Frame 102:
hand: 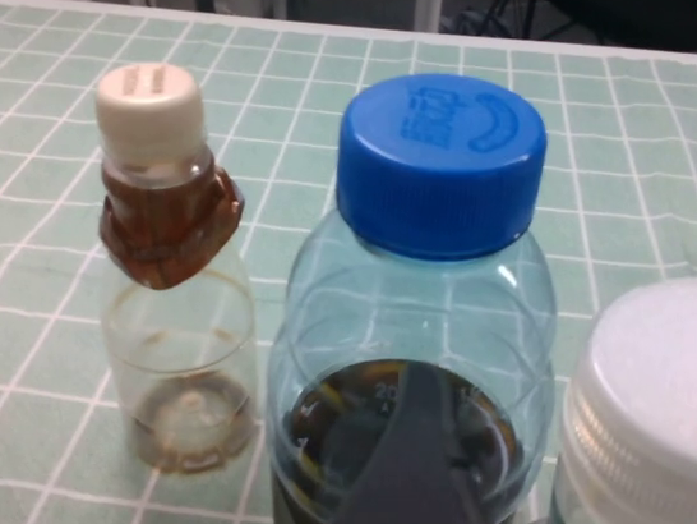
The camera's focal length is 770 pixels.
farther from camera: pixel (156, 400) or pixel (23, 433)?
pixel (23, 433)
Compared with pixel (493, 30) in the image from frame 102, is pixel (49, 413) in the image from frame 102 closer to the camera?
yep
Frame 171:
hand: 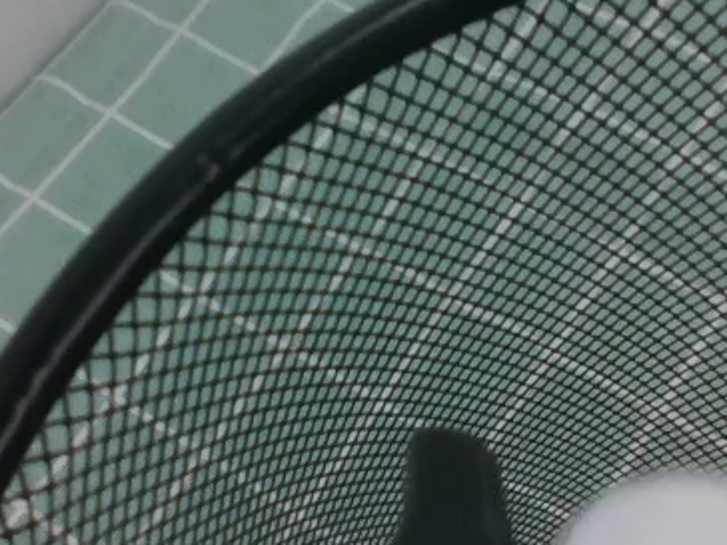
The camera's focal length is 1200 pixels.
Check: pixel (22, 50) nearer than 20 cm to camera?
nope
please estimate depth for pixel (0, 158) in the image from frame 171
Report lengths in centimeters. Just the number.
45.4
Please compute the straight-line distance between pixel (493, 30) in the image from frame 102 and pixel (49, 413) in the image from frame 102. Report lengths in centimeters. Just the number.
204.8
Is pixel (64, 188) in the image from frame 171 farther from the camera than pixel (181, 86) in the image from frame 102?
yep
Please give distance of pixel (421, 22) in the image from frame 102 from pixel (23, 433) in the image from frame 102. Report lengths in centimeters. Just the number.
93.9
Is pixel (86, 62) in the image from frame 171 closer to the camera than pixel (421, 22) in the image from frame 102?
yep
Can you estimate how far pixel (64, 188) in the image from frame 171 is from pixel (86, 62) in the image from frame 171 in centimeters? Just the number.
5.8
